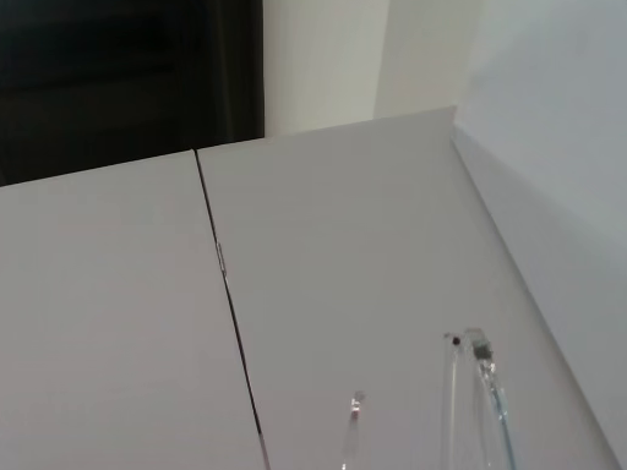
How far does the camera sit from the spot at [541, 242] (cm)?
85.2 cm.
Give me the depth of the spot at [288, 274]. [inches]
36.4 in.
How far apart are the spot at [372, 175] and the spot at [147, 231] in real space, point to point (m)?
0.313 m.
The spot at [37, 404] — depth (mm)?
828 mm.
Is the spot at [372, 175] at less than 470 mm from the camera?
No.
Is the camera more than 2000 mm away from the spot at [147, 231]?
No.
